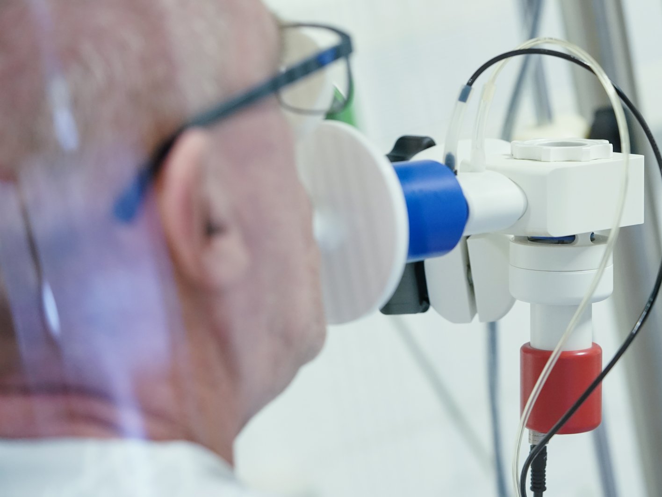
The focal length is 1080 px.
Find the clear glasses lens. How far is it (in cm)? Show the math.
Pixel: (320, 82)
Opposite edges: (305, 26), (324, 113)
Span in the image = sqrt((324 - 305)^2 + (113 - 26)^2) = 89 px
True span: about 4.0 cm
Distance from the camera = focal length * true span / span in the image = 1080 * 4.0 / 89 = 48.5 cm
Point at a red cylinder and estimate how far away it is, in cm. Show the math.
Pixel: (563, 388)
Opposite edges: (548, 350), (579, 433)
Span in the image = sqrt((579 - 548)^2 + (433 - 350)^2) = 89 px
True span: about 4.6 cm
Distance from the camera = focal length * true span / span in the image = 1080 * 4.6 / 89 = 55.8 cm
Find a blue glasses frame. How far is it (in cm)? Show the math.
Pixel: (233, 108)
Opposite edges: (114, 209), (347, 34)
Span in the image = sqrt((347 - 114)^2 + (209 - 34)^2) = 291 px
True span: about 12.1 cm
Distance from the camera = focal length * true span / span in the image = 1080 * 12.1 / 291 = 44.9 cm
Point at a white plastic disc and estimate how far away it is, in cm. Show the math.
Pixel: (355, 220)
Opposite edges: (340, 123), (368, 313)
Span in the image = sqrt((368 - 340)^2 + (313 - 123)^2) = 192 px
True span: about 9.1 cm
Distance from the camera = focal length * true span / span in the image = 1080 * 9.1 / 192 = 51.2 cm
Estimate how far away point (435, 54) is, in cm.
68.0
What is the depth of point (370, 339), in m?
0.681
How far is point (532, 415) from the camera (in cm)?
56.9
